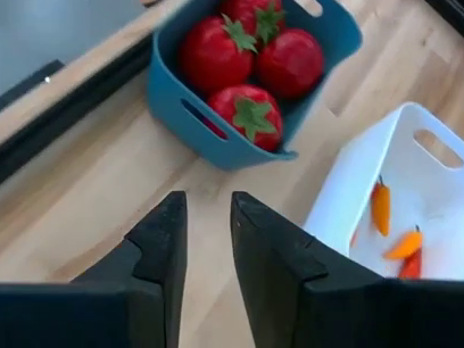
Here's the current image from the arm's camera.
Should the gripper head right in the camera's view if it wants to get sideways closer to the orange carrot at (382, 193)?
yes
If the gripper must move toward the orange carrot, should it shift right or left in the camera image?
right
